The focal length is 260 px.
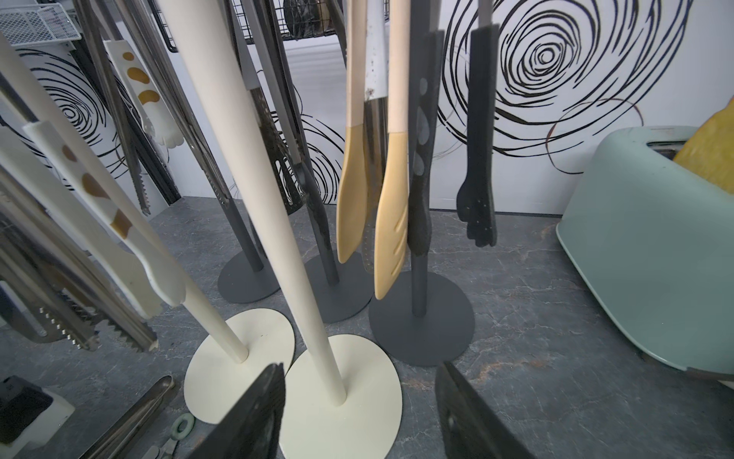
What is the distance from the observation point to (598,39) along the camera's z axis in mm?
352

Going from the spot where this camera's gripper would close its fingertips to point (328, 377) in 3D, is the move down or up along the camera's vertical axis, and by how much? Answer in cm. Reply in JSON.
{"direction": "down", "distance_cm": 8.2}

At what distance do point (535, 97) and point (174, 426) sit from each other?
2.107 feet

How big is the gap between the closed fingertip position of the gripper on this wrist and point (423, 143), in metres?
0.116

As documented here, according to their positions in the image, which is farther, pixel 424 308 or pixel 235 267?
pixel 235 267

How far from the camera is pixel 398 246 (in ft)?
0.531

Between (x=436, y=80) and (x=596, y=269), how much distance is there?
1.094 ft

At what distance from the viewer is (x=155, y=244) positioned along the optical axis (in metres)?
0.179

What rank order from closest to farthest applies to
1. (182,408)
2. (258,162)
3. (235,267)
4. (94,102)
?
(258,162)
(182,408)
(235,267)
(94,102)

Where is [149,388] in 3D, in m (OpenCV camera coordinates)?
(-0.266, 0.189, 0.324)

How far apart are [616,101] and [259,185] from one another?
52.9 centimetres

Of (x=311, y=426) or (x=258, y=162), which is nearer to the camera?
(x=258, y=162)

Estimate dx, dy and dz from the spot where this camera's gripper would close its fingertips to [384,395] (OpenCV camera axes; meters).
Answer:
(0.027, 0.120, 0.186)

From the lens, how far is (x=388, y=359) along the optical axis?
309 millimetres

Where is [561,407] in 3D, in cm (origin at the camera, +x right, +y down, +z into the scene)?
(20.3, 16.7, 25.6)

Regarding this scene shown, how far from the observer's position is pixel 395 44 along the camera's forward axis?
12.1 centimetres

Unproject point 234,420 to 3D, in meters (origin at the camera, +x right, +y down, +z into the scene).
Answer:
(-0.032, 0.046, 0.066)

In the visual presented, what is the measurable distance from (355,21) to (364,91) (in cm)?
3.4

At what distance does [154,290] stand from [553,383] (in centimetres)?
37.5

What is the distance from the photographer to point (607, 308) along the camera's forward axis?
29.9 cm

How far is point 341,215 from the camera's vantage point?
18.4cm

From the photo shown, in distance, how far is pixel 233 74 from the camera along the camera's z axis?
0.103m

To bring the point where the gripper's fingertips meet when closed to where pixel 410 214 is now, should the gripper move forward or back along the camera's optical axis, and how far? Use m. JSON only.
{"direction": "forward", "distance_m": 0.072}

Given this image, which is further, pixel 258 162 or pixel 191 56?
pixel 258 162

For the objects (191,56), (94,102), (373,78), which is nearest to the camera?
(191,56)

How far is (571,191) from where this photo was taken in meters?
0.468

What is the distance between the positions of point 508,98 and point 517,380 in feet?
1.272
